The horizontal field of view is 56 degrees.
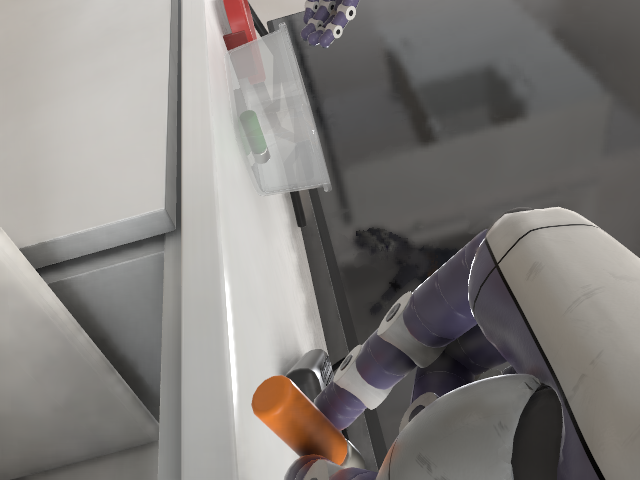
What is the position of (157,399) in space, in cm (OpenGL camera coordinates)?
(-11.2, -11.0, -41.7)

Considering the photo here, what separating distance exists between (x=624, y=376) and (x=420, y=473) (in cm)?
3.8

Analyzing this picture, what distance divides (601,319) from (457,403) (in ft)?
0.09

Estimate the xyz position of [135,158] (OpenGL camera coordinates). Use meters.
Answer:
(-0.110, 0.049, -0.362)

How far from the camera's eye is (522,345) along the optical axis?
0.11m

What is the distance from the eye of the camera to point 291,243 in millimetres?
731

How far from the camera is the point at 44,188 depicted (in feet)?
1.18

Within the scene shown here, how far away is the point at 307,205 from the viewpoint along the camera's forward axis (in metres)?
1.11

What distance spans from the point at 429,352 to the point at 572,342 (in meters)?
0.07

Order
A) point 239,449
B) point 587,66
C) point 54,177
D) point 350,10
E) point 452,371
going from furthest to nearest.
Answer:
1. point 587,66
2. point 350,10
3. point 54,177
4. point 239,449
5. point 452,371

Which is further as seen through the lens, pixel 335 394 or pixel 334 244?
pixel 334 244

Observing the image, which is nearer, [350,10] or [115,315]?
[115,315]

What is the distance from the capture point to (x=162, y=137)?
1.222 feet

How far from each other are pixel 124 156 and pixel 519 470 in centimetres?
32.4

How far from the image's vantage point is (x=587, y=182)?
2.277 ft

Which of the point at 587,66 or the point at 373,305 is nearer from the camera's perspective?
the point at 373,305

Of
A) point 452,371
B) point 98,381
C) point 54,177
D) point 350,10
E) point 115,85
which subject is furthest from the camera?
point 350,10

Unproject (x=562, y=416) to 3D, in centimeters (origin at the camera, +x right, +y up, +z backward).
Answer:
(3.6, -2.6, -8.9)

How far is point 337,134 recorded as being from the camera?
2.837ft

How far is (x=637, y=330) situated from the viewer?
0.293 ft

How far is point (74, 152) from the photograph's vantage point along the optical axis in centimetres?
38.2

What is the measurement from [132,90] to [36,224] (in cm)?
13.4

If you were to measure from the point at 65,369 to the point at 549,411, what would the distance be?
0.984ft
